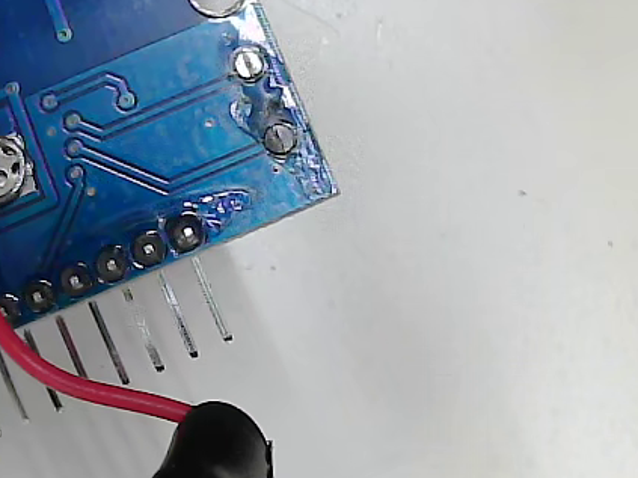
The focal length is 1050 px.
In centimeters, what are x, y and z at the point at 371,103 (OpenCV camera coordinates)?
(1.1, -2.8, 21.5)

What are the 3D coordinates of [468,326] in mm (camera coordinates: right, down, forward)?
(32, 19, 219)

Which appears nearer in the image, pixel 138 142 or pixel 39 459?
pixel 138 142

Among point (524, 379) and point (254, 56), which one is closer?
point (254, 56)

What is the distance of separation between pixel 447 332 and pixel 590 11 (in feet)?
0.260

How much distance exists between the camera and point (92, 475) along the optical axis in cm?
20.7

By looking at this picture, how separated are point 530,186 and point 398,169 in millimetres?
29

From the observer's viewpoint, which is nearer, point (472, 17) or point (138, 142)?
point (138, 142)

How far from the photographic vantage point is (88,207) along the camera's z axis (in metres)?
0.129

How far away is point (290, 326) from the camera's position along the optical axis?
0.699 ft

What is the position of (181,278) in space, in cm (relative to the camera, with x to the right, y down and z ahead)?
(-2.8, 0.8, 21.0)

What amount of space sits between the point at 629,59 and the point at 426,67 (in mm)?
49

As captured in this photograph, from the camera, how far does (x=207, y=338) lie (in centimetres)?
21.1

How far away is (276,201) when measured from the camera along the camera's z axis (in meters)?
0.133

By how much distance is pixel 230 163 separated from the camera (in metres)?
0.132

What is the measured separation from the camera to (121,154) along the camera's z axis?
0.425ft

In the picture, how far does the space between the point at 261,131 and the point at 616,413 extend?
129 mm

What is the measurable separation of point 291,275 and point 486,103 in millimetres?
55

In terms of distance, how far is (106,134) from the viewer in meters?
0.129

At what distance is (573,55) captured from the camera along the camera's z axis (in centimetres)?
22.3

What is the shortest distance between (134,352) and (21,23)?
0.314 feet
